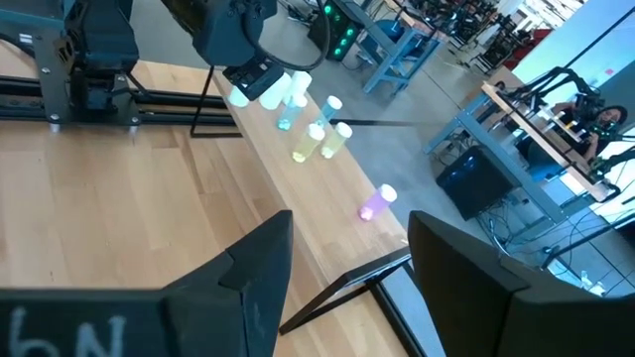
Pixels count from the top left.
Q: What is the distance between the camera and the spot at pixel (413,136) in metres?
A: Around 3.5 m.
Q: Tell me the distance from the viewpoint to the spot at pixel (351,113). Give it in metres.
A: Around 3.1 m.
Q: I need the depth offset of the spot at pixel (333,62) relative to the spot at pixel (75,141), please. Give it in metres.
A: Around 3.3 m.
Q: i need the depth for the spot at pixel (354,137)
Give it in metres.
A: Around 2.8 m.
Q: What depth would a depth sensor at the camera report for the spot at pixel (555,132) in metres?
A: Around 2.8 m.
